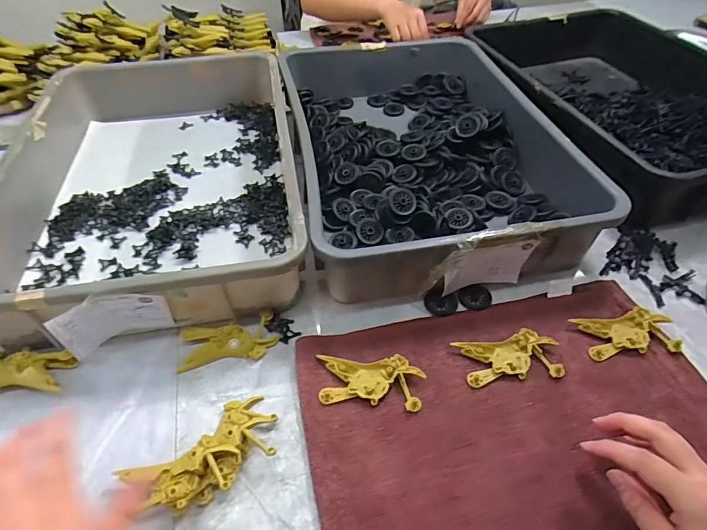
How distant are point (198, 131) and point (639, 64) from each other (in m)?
0.85

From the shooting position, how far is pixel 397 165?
647 millimetres

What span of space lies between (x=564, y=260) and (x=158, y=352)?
1.604 ft

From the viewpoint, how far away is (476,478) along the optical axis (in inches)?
14.72

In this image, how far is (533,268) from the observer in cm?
51.9

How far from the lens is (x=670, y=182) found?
51.4cm

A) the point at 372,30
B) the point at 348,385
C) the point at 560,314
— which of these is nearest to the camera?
the point at 348,385

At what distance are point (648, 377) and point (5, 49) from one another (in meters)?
1.15

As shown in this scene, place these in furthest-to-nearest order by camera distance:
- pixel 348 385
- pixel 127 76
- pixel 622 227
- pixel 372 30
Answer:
pixel 372 30 > pixel 127 76 > pixel 622 227 > pixel 348 385

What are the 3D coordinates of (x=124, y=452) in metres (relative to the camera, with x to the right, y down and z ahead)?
(-0.209, 0.171, 0.393)

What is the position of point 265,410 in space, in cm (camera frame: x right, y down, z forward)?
(-8.6, 14.1, 42.0)

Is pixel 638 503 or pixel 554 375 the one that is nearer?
pixel 638 503

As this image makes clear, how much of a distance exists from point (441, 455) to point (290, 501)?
0.452ft

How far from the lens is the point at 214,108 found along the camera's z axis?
80.6cm

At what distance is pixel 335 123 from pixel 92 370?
1.707 ft

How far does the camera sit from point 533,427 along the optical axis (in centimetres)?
40.2

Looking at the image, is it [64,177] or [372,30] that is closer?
[64,177]

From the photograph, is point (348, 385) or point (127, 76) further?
point (127, 76)

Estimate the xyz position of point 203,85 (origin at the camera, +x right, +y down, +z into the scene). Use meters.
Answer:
(-0.272, -0.326, 0.782)

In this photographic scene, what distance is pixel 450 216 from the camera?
0.57 metres

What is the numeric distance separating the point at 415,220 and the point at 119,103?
1.928 ft

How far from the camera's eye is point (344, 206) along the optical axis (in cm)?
59.2

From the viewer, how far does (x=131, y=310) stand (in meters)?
0.44
